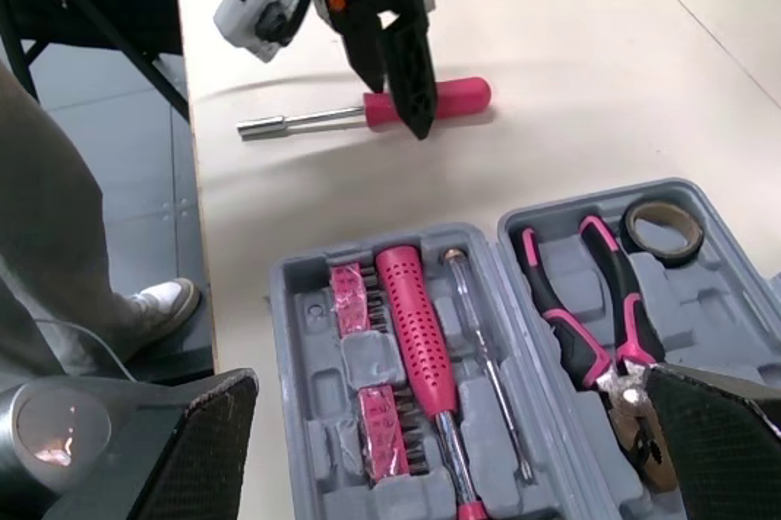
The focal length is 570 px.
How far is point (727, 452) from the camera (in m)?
0.08
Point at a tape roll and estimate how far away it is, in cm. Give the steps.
Position in the image: (667, 215)
Edges: (628, 210), (697, 251)
Span in the image = √((697 - 628)² + (251 - 210)²) = 80 px
True span ≈ 4.3 cm
Distance from the camera = focal length × true span / span in the image = 570 × 4.3 / 80 = 30.6 cm
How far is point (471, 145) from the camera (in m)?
0.38
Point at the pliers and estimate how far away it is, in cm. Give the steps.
Position in the image: (590, 364)
Edges: (567, 372), (656, 334)
Span in the image = √((656 - 567)² + (372 - 334)²) = 97 px
True span ≈ 4.9 cm
Distance from the camera = focal length × true span / span in the image = 570 × 4.9 / 97 = 28.8 cm
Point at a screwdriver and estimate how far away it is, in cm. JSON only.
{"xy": [465, 97], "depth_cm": 38.3}
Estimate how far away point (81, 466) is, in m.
0.36
